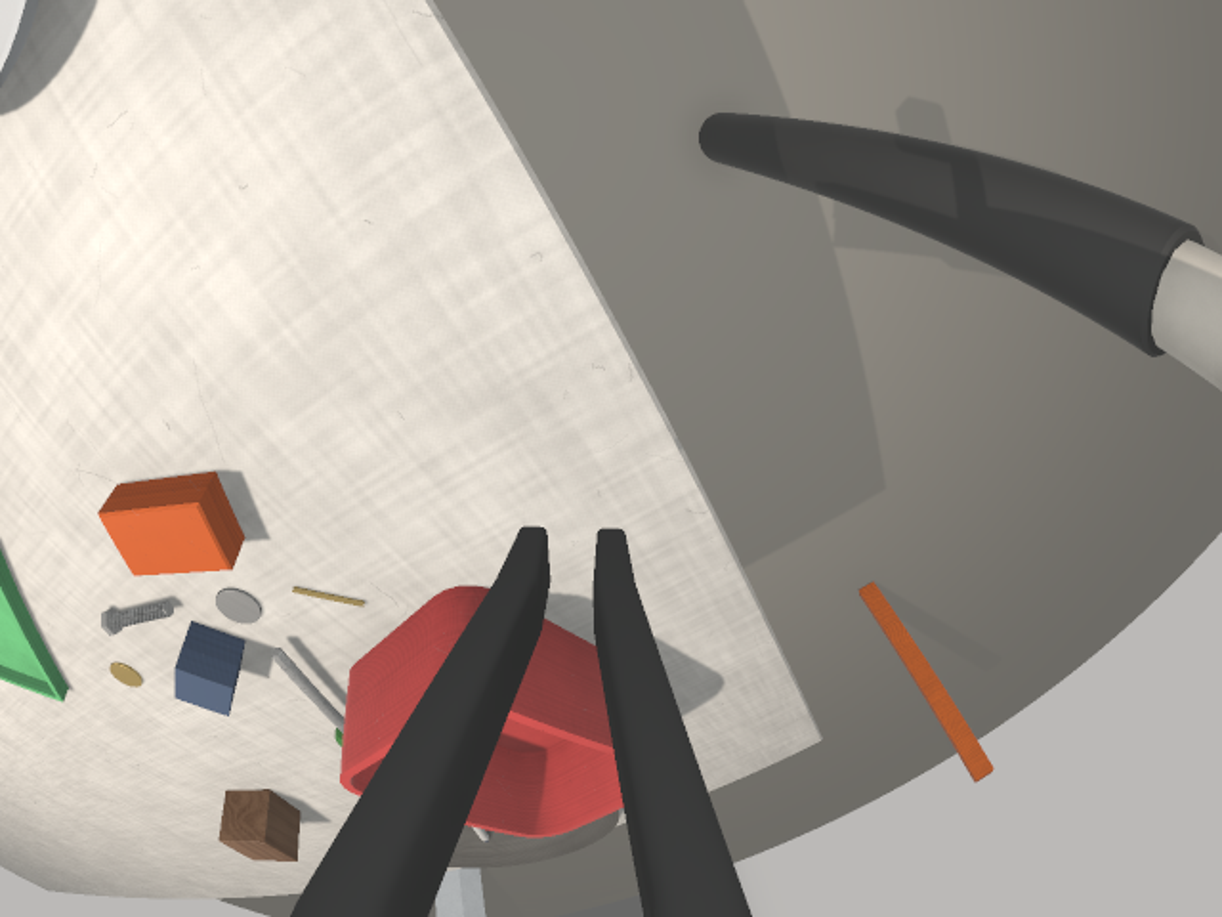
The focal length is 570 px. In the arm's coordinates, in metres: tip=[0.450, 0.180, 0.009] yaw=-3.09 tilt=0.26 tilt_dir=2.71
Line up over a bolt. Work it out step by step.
Bolt: pixel (134, 616)
Spot straight below the gripper: (532, 365)
Error right in the image ≈ -0.213 m
Error up in the image ≈ -0.097 m
Image right, in the arm's axes = (cos(yaw), sin(yaw)) = (cos(-3.09), sin(-3.09)) = (-0.999, -0.052)
Image up, in the arm's axes = (-sin(yaw), cos(yaw)) = (0.052, -0.999)
Move = error right · image right + error up · image up = -0.213 · (-0.999, -0.052) + (-0.097) · (0.052, -0.999) = (0.208, 0.108) m
New position = tip + move = (0.450, 0.180) + (0.208, 0.108) = (0.658, 0.288) m
Distance to move = √(0.208² + 0.108²) = 0.234 m
Lined up already (within 0.02 m)? 0.234 ≥ 0.02, so no
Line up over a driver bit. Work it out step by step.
Driver bit: pixel (327, 597)
Spot straight below the gripper: (532, 365)
Error right in the image ≈ -0.102 m
Error up in the image ≈ -0.098 m
Image right, in the arm's axes = (cos(yaw), sin(yaw)) = (cos(-3.09), sin(-3.09)) = (-0.999, -0.052)
Image up, in the arm's axes = (-sin(yaw), cos(yaw)) = (0.052, -0.999)
Move = error right · image right + error up · image up = -0.102 · (-0.999, -0.052) + (-0.098) · (0.052, -0.999) = (0.097, 0.103) m
New position = tip + move = (0.450, 0.180) + (0.097, 0.103) = (0.547, 0.283) m
Distance to move = √(0.097² + 0.103²) = 0.141 m
Lined up already (within 0.02 m)? 0.141 ≥ 0.02, so no
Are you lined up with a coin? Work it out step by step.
Coin: pixel (237, 606)
Spot straight below the gripper: (532, 365)
Error right in the image ≈ -0.152 m
Error up in the image ≈ -0.100 m
Image right, in the arm's axes = (cos(yaw), sin(yaw)) = (cos(-3.09), sin(-3.09)) = (-0.999, -0.052)
Image up, in the arm's axes = (-sin(yaw), cos(yaw)) = (0.052, -0.999)
Move = error right · image right + error up · image up = -0.152 · (-0.999, -0.052) + (-0.100) · (0.052, -0.999) = (0.147, 0.108) m
New position = tip + move = (0.450, 0.180) + (0.147, 0.108) = (0.597, 0.288) m
Distance to move = √(0.147² + 0.108²) = 0.182 m
Lined up (within 0.02 m)? 0.182 ≥ 0.02, so no
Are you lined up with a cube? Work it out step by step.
Cube: pixel (260, 826)
Spot straight below the gripper: (532, 365)
Error right in the image ≈ -0.242 m
Error up in the image ≈ -0.312 m
Image right, in the arm's axes = (cos(yaw), sin(yaw)) = (cos(-3.09), sin(-3.09)) = (-0.999, -0.052)
Image up, in the arm's axes = (-sin(yaw), cos(yaw)) = (0.052, -0.999)
Move = error right · image right + error up · image up = -0.242 · (-0.999, -0.052) + (-0.312) · (0.052, -0.999) = (0.226, 0.324) m
New position = tip + move = (0.450, 0.180) + (0.226, 0.324) = (0.676, 0.504) m
Distance to move = √(0.226² + 0.324²) = 0.395 m
Lined up (within 0.02 m)? 0.395 ≥ 0.02, so no
